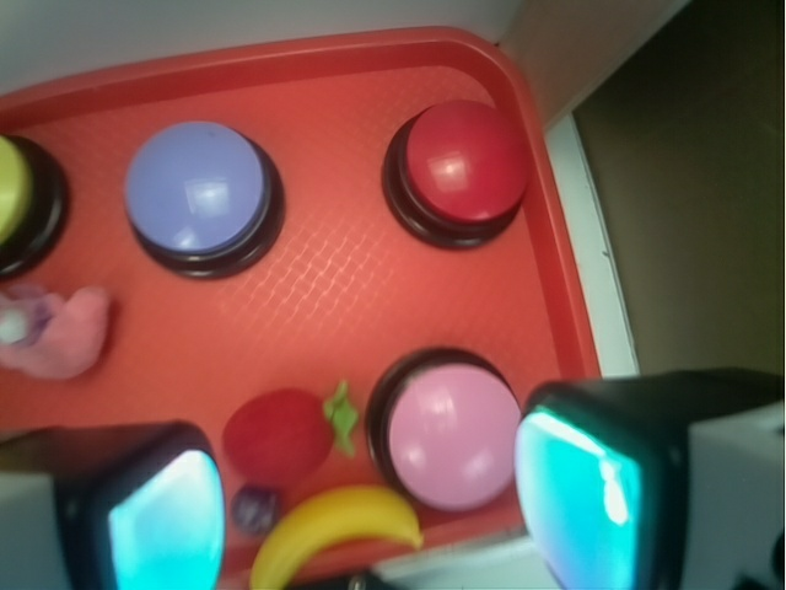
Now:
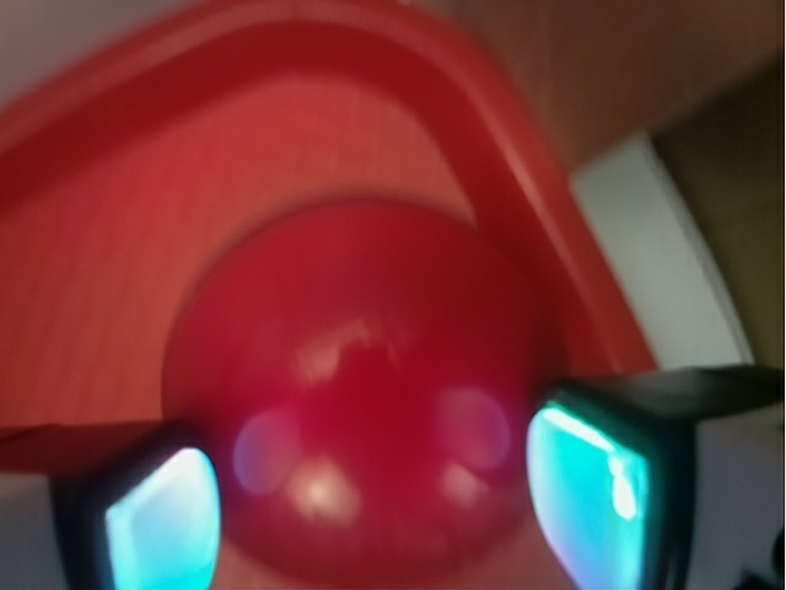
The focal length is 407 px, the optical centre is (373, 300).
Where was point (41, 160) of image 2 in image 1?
[354, 66]
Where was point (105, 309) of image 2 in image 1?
[362, 129]
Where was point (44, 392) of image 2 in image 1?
[327, 151]
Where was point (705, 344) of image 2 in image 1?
[596, 230]
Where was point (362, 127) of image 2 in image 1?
[476, 98]
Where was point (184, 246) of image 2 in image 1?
[399, 117]
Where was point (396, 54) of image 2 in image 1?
[497, 75]
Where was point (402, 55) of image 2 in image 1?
[499, 76]
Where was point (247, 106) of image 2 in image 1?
[435, 77]
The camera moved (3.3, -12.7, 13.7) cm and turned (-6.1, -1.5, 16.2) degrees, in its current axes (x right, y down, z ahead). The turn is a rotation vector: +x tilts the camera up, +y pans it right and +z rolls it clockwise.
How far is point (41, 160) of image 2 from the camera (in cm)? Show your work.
Same point in image 1: (354, 66)
Lens distortion: too large to triangulate
Depth ≈ 9.3 cm
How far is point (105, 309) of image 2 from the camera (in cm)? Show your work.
Same point in image 1: (362, 129)
Lens distortion: too large to triangulate
Depth ≈ 9.7 cm
